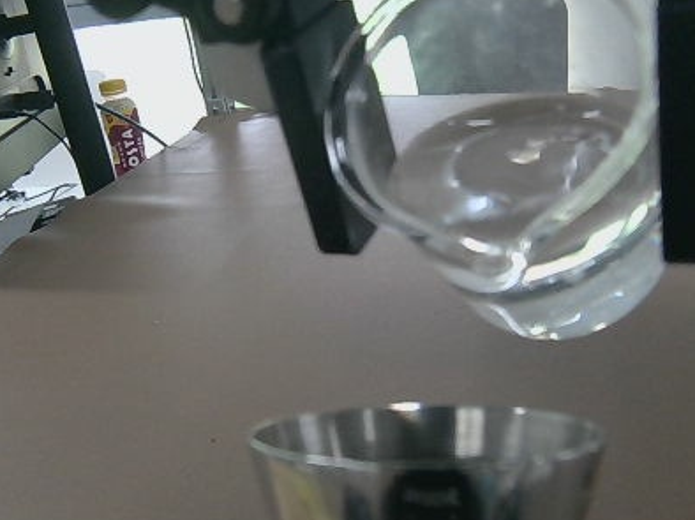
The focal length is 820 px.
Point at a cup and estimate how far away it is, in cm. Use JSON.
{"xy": [493, 111], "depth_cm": 14.2}
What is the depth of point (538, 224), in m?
0.13
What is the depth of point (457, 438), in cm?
18.5
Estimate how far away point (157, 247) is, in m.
0.75
